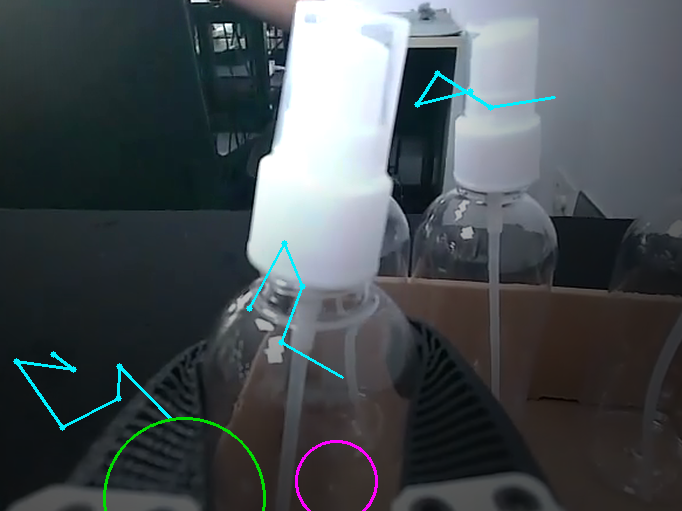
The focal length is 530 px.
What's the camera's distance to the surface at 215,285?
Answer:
approx. 25.5 cm
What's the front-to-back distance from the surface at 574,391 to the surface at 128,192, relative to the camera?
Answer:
approx. 40.7 cm
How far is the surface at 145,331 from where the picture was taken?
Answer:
approx. 23.1 cm
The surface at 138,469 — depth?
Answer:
approx. 8.5 cm
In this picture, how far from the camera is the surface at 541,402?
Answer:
approx. 19.8 cm
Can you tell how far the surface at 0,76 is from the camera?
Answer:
approx. 52.7 cm
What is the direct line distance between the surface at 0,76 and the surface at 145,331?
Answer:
approx. 44.5 cm
